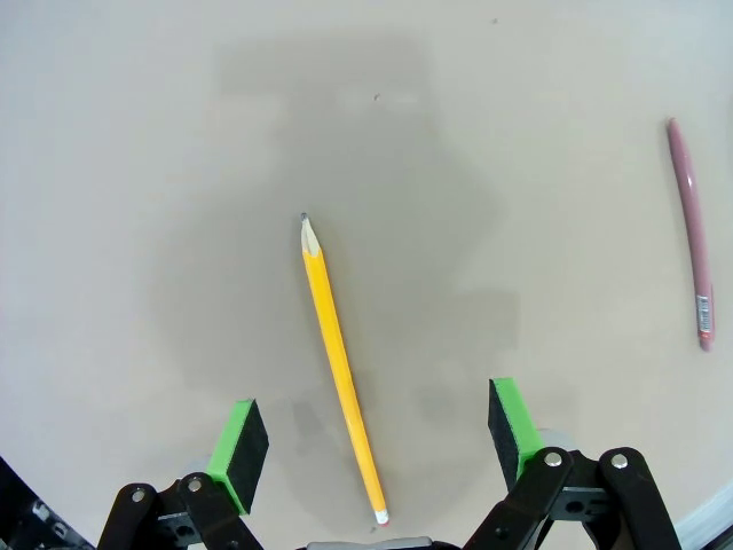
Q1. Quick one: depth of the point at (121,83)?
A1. Approx. 13.5 cm.

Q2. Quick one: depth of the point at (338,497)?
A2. Approx. 21.9 cm.

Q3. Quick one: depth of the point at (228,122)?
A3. Approx. 14.5 cm.

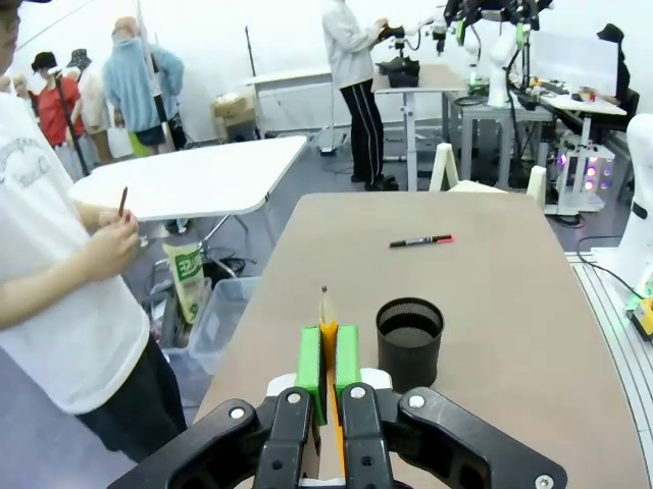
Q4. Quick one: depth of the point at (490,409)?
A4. Approx. 41.8 cm.

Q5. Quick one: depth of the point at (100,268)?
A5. Approx. 48.6 cm.

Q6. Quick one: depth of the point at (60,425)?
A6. Approx. 141.5 cm.

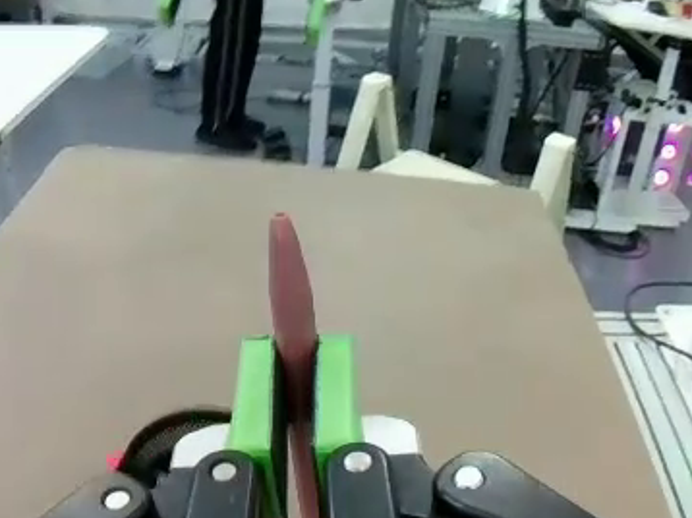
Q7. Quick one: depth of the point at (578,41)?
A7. Approx. 221.8 cm.

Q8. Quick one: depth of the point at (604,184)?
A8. Approx. 250.7 cm.

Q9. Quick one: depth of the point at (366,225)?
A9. Approx. 74.9 cm.

